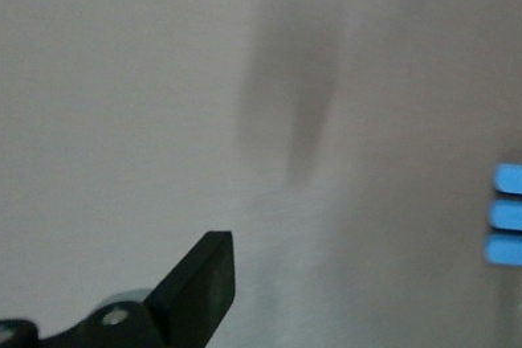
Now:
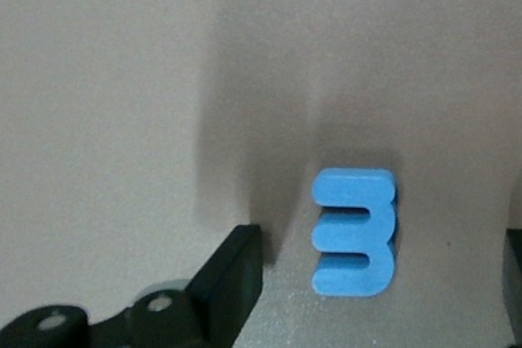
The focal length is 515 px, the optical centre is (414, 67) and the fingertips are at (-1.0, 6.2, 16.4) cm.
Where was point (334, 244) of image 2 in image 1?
[509, 222]
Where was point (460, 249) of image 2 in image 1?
out of view
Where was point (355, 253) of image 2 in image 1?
out of view
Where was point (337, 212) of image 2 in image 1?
[512, 197]
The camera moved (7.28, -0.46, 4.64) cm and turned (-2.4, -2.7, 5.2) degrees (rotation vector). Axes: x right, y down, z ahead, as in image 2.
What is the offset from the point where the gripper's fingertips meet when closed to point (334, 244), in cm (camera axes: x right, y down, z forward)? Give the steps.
Same point in image 1: (509, 222)
Lens distortion: small
With the camera's turn undone = (509, 222) rotated by (2.4, 2.7, -5.2) degrees = (546, 190)
Disparity in x = 546 − 334 = 212 px
Pixels from centre = 546 − 414 = 132 px
Depth = (focal length × move right − pixels from centre × move ahead) / disparity = (515 × 7.28 − 132 × 4.64) / 212 = (3749.2 − 612.48) / 212 = 3136.72 / 212 = 14.8 cm
Right of the camera = (x − centre x) × depth / focal length = (334 − 414) × 14.8 / 515 = -2.3 cm
Down from the camera = (y − centre y) × depth / focal length = (244 − 67) × 14.8 / 515 = 5.1 cm
From the fingertips = (right, down, depth) − fingertips = (-2.3, 5.1, 14.8) − (-1.0, 6.2, 16.4) = (-1.3, -1.1, -1.6) cm
Between the fingers? maybe
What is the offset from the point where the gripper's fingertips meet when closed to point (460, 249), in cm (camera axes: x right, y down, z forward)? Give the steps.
Same point in image 1: out of view, so can't triangulate
Depth ≈ 15.5 cm
Right of the camera = (x − centre x) × depth / focal length = (460 − 414) × 15.5 / 515 = 1.4 cm
Down from the camera = (y − centre y) × depth / focal length = (249 − 67) × 15.5 / 515 = 5.5 cm
From the fingertips = (right, down, depth) − fingertips = (1.4, 5.5, 15.5) − (-1.0, 6.2, 16.4) = (2.4, -0.7, -0.9) cm
Between the fingers? maybe
